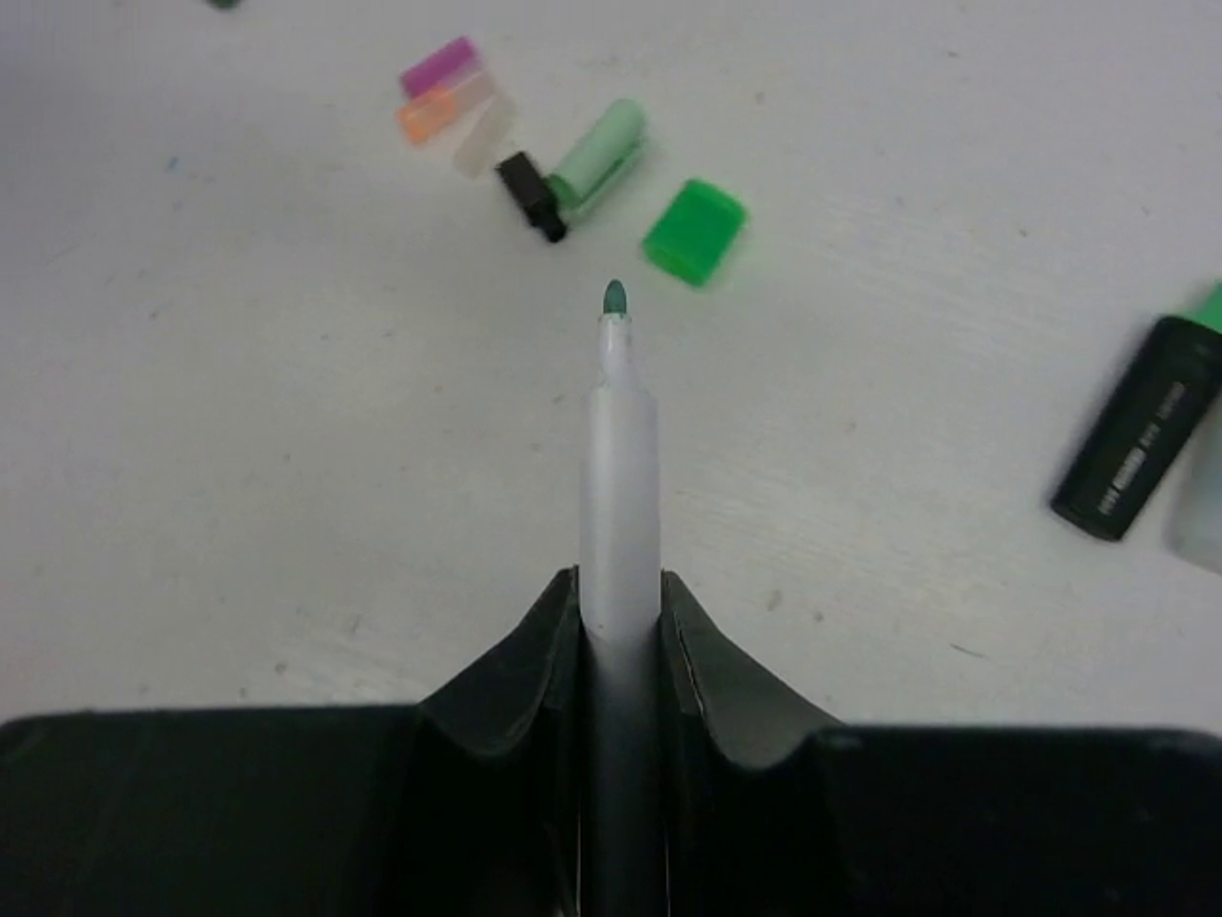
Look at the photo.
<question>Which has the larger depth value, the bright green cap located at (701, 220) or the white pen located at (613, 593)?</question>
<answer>the bright green cap</answer>
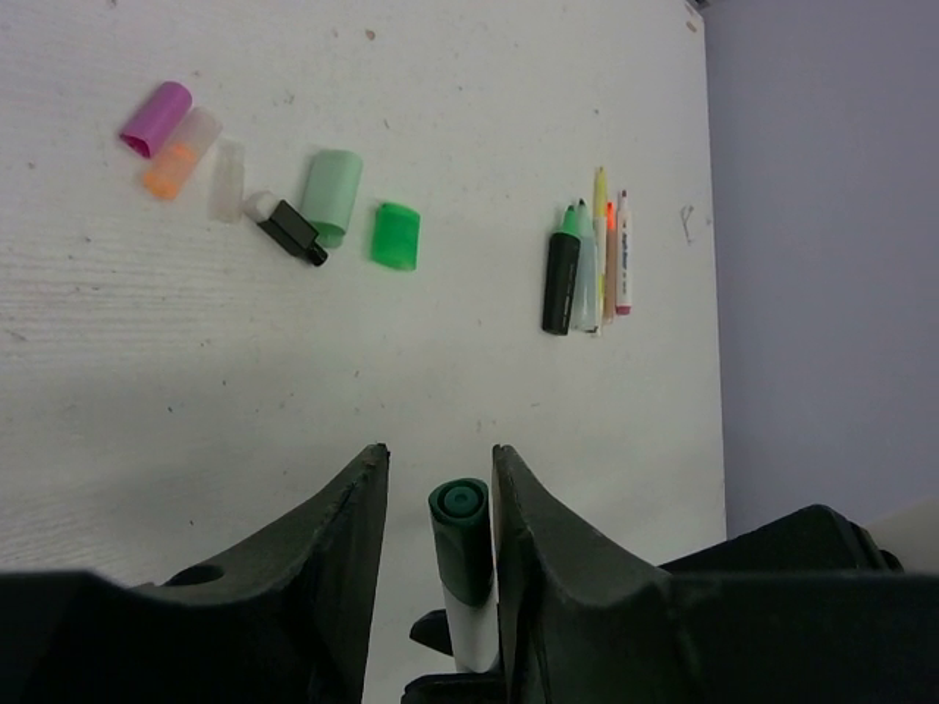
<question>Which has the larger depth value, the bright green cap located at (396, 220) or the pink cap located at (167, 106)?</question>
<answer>the bright green cap</answer>
